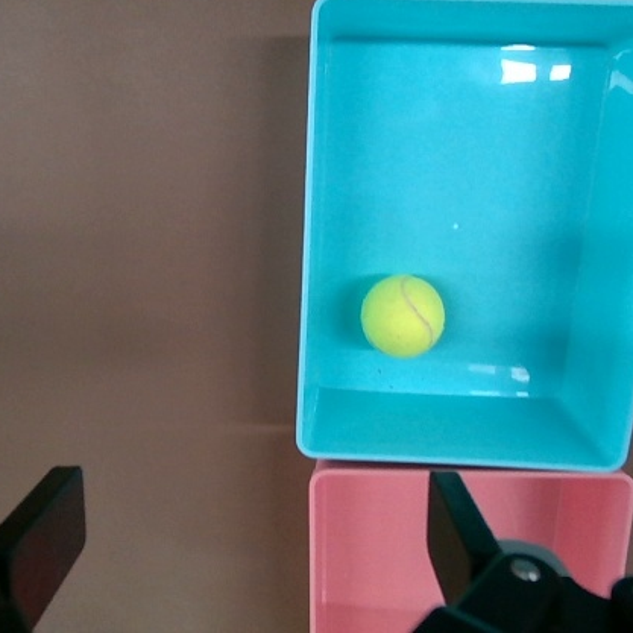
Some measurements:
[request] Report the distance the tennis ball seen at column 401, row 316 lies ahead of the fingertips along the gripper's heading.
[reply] 28.1 centimetres
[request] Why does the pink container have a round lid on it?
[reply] The pink container has no lid; it is open at the top.
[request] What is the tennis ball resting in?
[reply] The blue bin.
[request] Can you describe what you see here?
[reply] I see two plastic bins, one blue with a tennis ball inside and one pink, on a brown surface, with the dark fingers of my gripper at the bottom.
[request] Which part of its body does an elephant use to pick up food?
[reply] An elephant uses its trunk to pick up food.
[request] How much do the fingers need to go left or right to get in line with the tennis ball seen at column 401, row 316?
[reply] right by 9.0 centimetres
